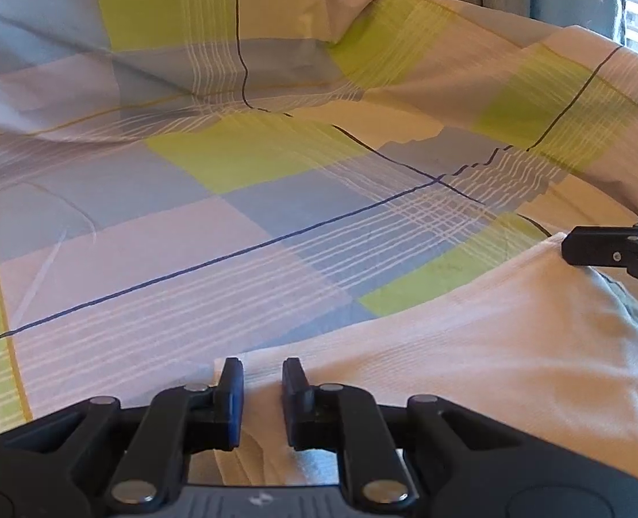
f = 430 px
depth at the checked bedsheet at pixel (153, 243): 0.26m
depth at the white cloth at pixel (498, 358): 0.17m
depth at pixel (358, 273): 0.26m
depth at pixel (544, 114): 0.44m
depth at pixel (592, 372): 0.17m
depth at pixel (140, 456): 0.06m
